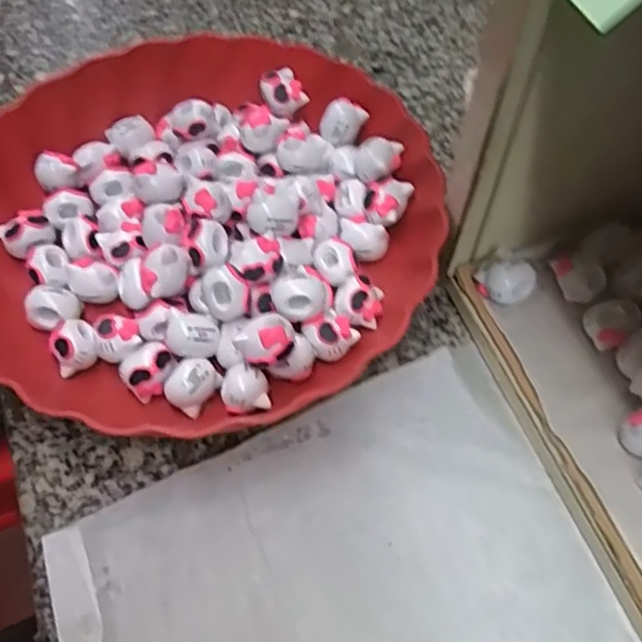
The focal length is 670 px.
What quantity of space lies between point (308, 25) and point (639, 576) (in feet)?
1.392

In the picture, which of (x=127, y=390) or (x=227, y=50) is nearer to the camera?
(x=127, y=390)

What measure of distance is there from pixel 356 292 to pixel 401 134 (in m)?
0.103

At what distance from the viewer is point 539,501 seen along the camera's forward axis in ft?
0.975

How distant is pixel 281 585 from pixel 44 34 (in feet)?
1.415

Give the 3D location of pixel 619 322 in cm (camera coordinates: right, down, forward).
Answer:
(14.0, 0.1, 31.2)

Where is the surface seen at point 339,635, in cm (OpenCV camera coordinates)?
(0.8, 12.8, 27.2)

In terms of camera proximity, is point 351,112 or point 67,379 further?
point 351,112

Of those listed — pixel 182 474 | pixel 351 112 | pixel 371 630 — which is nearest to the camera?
pixel 371 630

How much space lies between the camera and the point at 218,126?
1.295ft

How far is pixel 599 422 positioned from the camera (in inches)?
12.01

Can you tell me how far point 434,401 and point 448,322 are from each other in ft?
0.192

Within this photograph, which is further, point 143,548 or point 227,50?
point 227,50

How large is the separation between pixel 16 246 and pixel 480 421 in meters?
0.252

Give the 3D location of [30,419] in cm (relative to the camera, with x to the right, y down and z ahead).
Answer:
(-14.0, 4.7, 32.3)

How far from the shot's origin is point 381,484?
0.297 metres

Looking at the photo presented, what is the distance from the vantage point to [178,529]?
0.949 ft

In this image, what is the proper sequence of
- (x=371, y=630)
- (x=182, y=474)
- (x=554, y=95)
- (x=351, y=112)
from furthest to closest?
1. (x=351, y=112)
2. (x=554, y=95)
3. (x=182, y=474)
4. (x=371, y=630)

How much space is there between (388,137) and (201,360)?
166 millimetres

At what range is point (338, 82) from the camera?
1.290ft

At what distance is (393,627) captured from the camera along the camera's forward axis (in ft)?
0.897

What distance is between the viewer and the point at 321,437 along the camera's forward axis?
308mm

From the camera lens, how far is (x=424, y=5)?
51.8 centimetres
